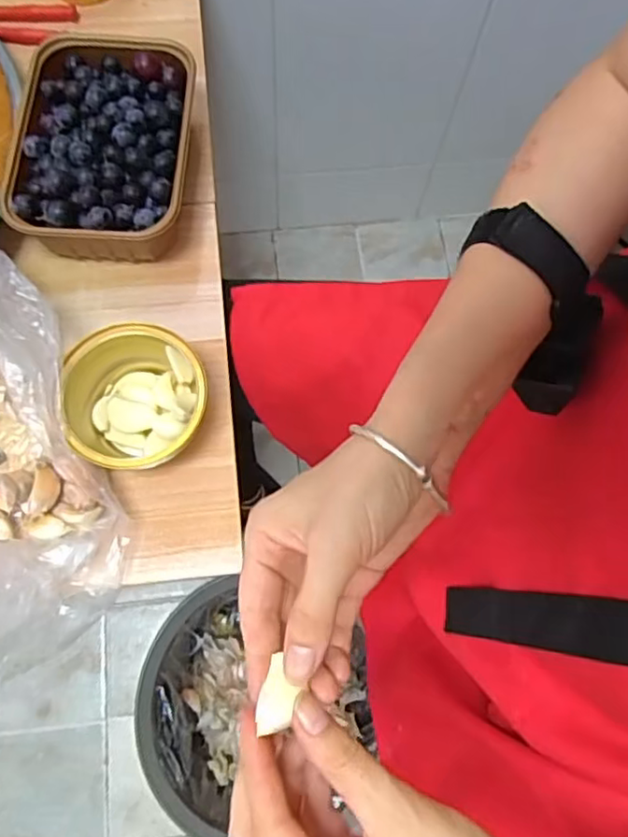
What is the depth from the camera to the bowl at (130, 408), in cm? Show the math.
Edge pixels: (61, 397), (208, 397)
Actual span across the view ≈ 10.2 cm
Span in pixels = 208 - 61 = 147 px
Focal length ≈ 630 px
Depth = focal length * actual span / span in pixels = 630 * 10.2 / 147 = 43.7 cm
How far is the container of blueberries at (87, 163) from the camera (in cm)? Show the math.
Edge pixels: (98, 35), (98, 260)
Actual span across the view ≈ 17.4 cm
Span in pixels = 260 - 35 = 225 px
Depth = focal length * actual span / span in pixels = 630 * 17.4 / 225 = 48.7 cm
